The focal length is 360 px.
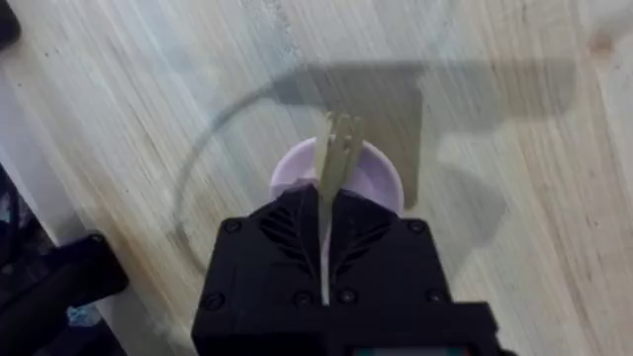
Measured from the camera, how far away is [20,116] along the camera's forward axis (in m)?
0.235

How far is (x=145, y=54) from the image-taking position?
215mm

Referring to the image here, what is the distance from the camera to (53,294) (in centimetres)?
23.0

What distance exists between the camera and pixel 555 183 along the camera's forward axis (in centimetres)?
20.5

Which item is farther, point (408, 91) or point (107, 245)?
point (107, 245)

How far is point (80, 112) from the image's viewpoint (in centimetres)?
22.9

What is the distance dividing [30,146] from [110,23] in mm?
104

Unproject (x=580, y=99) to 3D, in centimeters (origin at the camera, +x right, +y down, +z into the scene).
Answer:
(13.8, -3.9, 19.2)

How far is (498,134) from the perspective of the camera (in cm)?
20.2

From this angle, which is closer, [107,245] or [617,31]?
[617,31]

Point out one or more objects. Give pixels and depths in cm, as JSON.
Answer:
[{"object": "pink plate", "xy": [374, 173], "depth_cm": 21.1}]

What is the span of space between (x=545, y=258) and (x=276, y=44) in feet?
0.667

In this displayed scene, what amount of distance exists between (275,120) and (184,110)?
5.7cm

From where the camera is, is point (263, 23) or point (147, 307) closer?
point (263, 23)

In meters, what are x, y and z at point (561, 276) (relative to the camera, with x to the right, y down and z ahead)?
(0.146, 0.063, 0.219)

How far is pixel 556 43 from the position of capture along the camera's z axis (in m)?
0.187

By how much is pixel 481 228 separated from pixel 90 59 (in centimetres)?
25.8

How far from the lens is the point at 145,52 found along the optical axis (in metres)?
0.214
